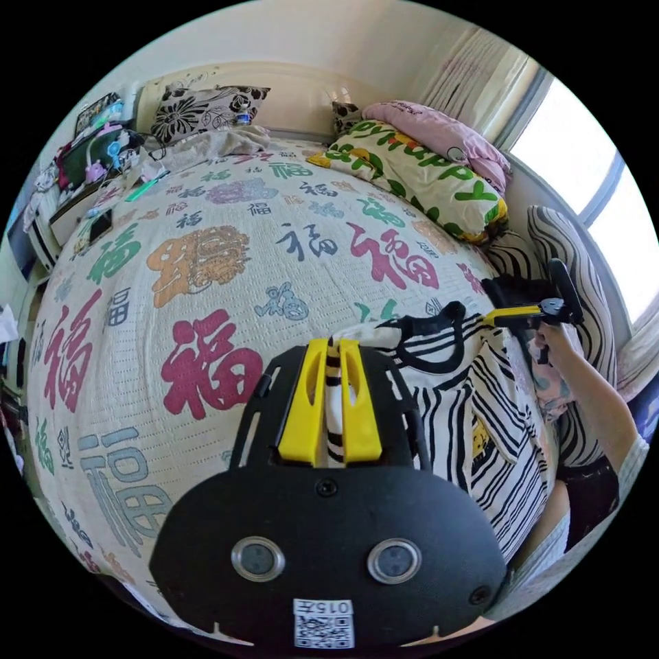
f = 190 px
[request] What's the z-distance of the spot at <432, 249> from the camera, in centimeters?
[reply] Somewhere near 48.1 cm.
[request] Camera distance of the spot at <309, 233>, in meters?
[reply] Somewhere near 0.350 m.
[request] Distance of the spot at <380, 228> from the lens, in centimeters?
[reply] Roughly 43.8 cm.
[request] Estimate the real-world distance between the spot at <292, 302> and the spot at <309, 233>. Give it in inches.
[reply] roughly 7.0 in
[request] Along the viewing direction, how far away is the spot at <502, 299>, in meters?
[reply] 0.456 m or so.
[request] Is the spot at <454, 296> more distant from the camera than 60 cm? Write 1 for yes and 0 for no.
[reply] 0
